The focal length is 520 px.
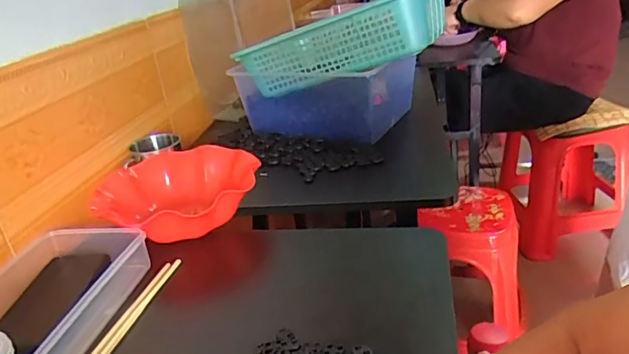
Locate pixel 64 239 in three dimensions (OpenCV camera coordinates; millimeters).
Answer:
(-324, 82, 675)

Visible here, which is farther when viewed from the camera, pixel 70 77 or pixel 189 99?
pixel 189 99

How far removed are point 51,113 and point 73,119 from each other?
4.7 cm

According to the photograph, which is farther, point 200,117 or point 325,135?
point 200,117

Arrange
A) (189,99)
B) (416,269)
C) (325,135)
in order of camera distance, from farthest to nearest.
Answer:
(189,99)
(325,135)
(416,269)

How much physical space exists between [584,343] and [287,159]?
61.1cm

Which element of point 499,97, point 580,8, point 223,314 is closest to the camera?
point 223,314

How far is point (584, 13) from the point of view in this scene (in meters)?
1.420

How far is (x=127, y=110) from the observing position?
91.5 centimetres

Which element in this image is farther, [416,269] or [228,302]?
[228,302]

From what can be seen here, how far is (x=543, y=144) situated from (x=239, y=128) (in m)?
1.051

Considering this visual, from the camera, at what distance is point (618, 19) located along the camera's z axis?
4.885 feet

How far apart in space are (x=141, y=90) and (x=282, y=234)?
455mm

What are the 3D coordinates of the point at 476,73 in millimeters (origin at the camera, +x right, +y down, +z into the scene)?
(456, -290, 1447)

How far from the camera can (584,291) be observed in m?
1.753

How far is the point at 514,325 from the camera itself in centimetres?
132.2

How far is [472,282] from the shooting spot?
5.139ft

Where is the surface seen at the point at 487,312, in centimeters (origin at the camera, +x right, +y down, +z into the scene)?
(53.2, 41.6, 158.0)

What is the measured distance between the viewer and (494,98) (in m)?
1.594

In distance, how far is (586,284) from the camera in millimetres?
1756

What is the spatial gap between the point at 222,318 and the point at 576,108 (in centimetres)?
158.9

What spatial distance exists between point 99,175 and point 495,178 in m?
1.759

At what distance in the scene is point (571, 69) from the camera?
1.466 metres
